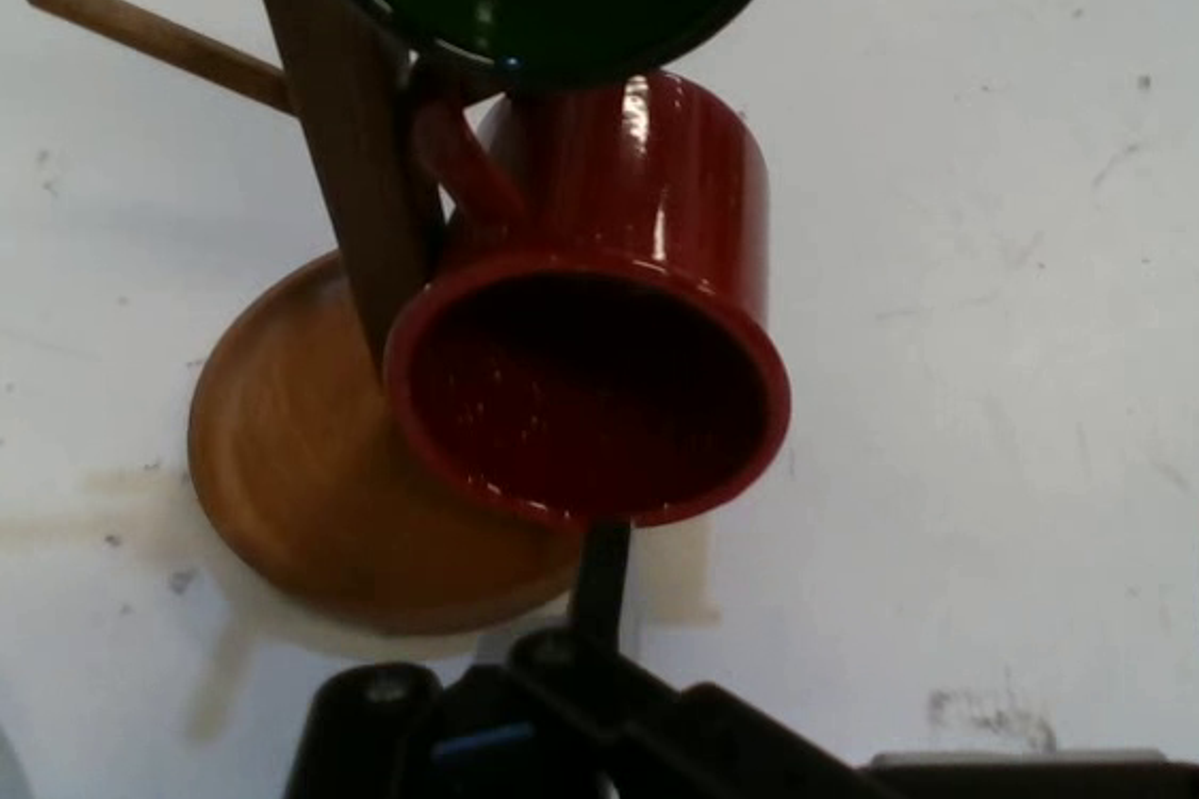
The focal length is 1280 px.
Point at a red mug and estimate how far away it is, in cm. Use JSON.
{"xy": [584, 371], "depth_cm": 37.9}
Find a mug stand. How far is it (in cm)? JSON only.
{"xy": [309, 482], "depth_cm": 38.5}
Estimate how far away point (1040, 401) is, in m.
0.420
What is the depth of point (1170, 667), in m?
0.359
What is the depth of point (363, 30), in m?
0.275
